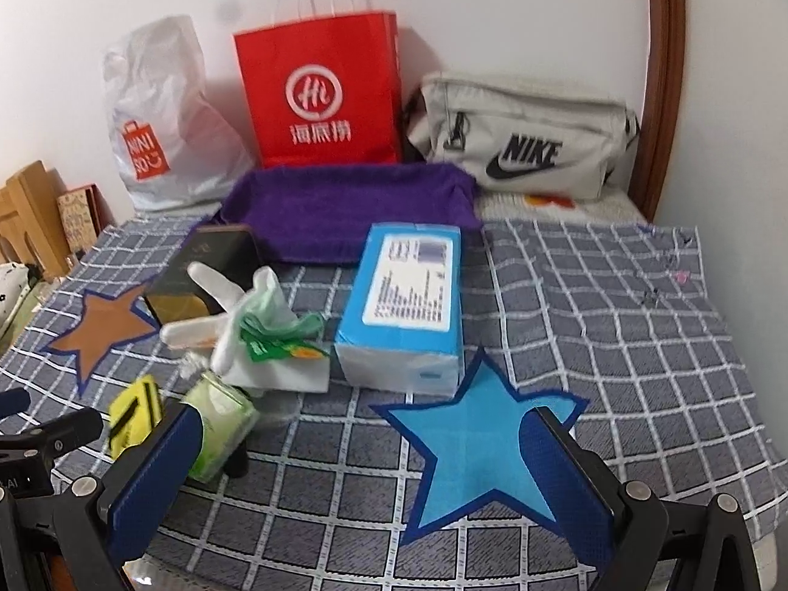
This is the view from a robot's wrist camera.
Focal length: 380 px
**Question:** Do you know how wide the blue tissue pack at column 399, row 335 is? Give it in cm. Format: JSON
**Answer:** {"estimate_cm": 8.7}

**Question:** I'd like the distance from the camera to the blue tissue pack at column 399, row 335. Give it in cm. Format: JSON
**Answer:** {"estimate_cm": 26.3}

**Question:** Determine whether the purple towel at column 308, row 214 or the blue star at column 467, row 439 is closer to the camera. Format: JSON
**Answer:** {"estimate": "blue star"}

